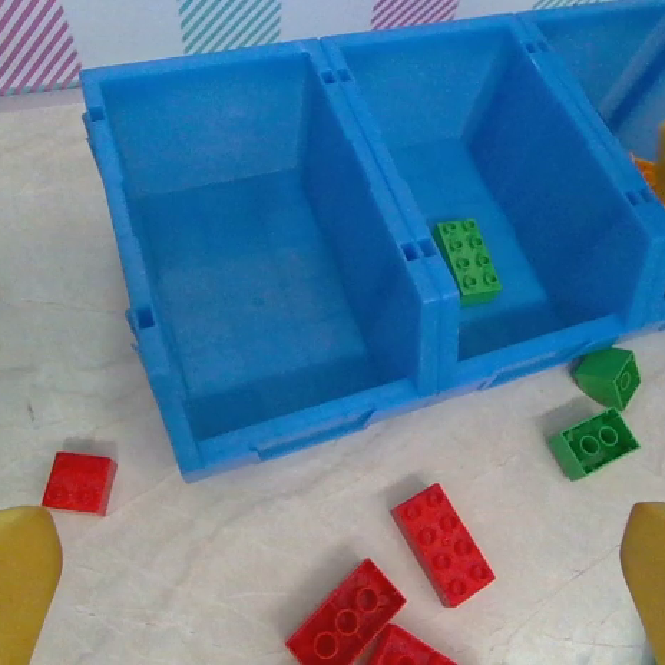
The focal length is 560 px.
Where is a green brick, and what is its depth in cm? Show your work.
Pixel: (605, 374)
Endpoints: (594, 399), (623, 350)
Span in the image = sqrt((623 - 594)**2 + (399 - 350)**2) = 57 px
Physical span ~ 4.0 cm
Distance from the camera = focal length * physical span / span in the image = 560 * 4.0 / 57 = 39.3 cm
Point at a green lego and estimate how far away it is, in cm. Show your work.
Pixel: (459, 238)
Endpoints: (452, 221), (484, 301)
Span in the image = sqrt((484 - 452)**2 + (301 - 221)**2) = 86 px
Physical span ~ 6.6 cm
Distance from the camera = focal length * physical span / span in the image = 560 * 6.6 / 86 = 43.0 cm
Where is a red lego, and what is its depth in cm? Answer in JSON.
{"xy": [366, 601], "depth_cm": 31.5}
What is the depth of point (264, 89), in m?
0.378
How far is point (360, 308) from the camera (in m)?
0.390
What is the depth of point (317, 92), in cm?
36.8
